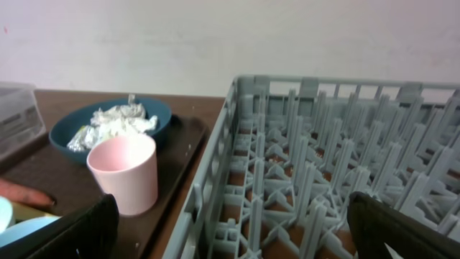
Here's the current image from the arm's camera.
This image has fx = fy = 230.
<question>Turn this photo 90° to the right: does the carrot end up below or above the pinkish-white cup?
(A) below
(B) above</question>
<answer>B</answer>
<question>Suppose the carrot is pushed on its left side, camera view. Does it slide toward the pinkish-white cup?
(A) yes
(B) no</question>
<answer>A</answer>
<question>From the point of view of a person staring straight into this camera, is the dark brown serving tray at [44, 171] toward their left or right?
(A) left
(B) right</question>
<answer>B</answer>
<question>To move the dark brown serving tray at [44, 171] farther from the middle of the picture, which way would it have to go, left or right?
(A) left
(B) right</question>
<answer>A</answer>
